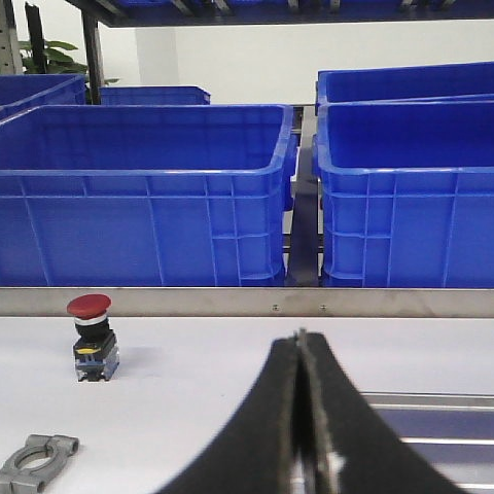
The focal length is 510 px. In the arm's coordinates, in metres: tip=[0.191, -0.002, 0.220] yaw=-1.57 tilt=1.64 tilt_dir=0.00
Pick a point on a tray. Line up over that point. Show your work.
Tray: pixel (467, 438)
Going straight down, the gripper lands: below the image
Offset right in the image ~ 0.119 m
Offset up in the image ~ 0.231 m
Image right, in the arm's axes = (cos(yaw), sin(yaw)) = (cos(-1.57), sin(-1.57)) = (0.001, -1.000)
Image up, in the arm's axes = (-sin(yaw), cos(yaw)) = (1.000, 0.001)
Move = offset right * image right + offset up * image up = 0.119 * (0.001, -1.000) + 0.231 * (1.000, 0.001) = (0.231, -0.119) m
Goal = tip + move = (0.191, -0.002) + (0.231, -0.119) = (0.422, -0.121) m
Distance to move = sqrt(0.231**2 + (-0.119)**2) = 0.260 m
Lined up already (within 0.02 m)? 0.260 >= 0.02, so no
